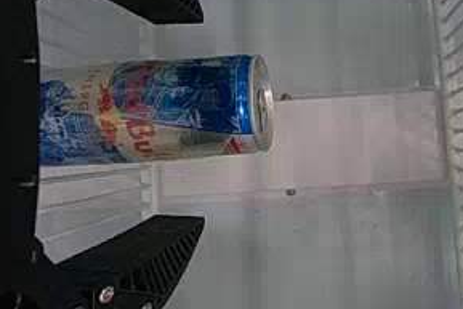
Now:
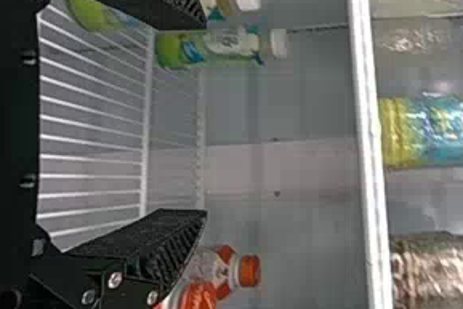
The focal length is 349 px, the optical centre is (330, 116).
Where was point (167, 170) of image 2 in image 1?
hidden
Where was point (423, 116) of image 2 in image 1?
out of view
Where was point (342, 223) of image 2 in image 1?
[407, 242]
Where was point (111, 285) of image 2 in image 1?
on the gripper
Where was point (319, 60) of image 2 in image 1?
out of view
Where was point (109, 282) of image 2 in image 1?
on the gripper
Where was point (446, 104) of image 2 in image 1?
out of view
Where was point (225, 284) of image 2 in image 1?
out of view
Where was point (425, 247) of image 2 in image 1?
out of view
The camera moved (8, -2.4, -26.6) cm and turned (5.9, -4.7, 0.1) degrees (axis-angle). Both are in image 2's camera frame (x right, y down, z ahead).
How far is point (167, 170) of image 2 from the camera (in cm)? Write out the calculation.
Same point in image 1: hidden, so can't triangulate
Depth ≈ 52.2 cm
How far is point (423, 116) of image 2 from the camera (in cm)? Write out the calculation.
Same point in image 1: out of view, so can't triangulate
Depth ≈ 29.4 cm
